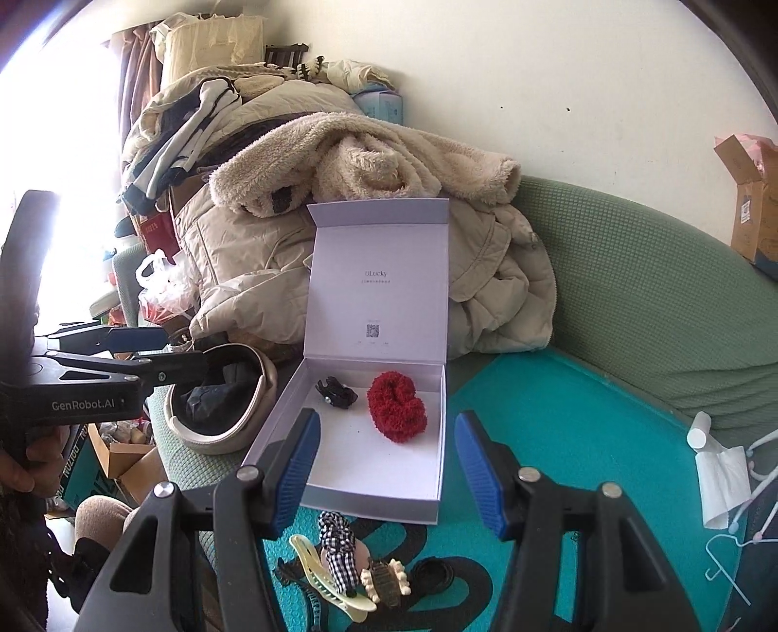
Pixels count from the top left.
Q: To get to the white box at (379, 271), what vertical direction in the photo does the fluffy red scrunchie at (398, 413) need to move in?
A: Up
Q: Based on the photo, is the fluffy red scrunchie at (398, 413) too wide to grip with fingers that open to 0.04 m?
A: Yes
